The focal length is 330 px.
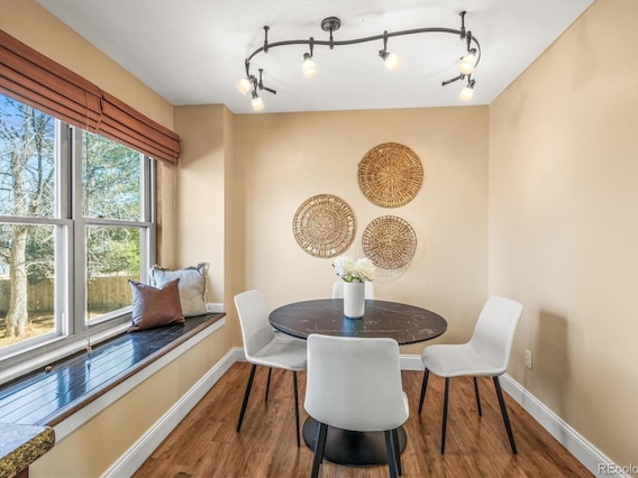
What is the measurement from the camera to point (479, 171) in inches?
122

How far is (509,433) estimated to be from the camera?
1.93 meters

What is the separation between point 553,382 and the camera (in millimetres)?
2157

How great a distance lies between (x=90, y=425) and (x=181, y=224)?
1847 mm

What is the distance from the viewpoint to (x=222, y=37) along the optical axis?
6.68ft

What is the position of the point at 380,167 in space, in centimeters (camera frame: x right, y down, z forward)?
(57, -67, 316)

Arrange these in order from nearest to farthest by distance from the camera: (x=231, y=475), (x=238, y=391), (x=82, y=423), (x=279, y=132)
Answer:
(x=82, y=423)
(x=231, y=475)
(x=238, y=391)
(x=279, y=132)

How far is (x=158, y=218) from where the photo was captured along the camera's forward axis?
2.93 meters

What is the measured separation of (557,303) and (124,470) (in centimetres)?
266

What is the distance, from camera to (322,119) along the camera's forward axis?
3.22 metres

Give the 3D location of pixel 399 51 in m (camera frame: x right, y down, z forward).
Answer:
(0.52, -1.24, 2.20)

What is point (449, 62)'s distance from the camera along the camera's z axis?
7.70ft

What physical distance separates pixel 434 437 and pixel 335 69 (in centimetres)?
256

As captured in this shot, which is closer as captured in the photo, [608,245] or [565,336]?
[608,245]

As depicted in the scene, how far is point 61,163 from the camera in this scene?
6.53 ft

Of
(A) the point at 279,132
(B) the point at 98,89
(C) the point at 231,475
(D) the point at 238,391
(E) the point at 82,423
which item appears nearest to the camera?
(E) the point at 82,423

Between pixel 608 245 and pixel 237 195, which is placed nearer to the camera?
pixel 608 245

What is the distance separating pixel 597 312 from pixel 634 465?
2.28 ft

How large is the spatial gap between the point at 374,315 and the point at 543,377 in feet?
3.97

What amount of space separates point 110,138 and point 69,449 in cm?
184

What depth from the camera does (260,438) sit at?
2.05 metres

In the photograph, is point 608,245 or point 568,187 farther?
point 568,187

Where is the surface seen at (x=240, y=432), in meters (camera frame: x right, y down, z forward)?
(-0.50, 1.23, 2.11)
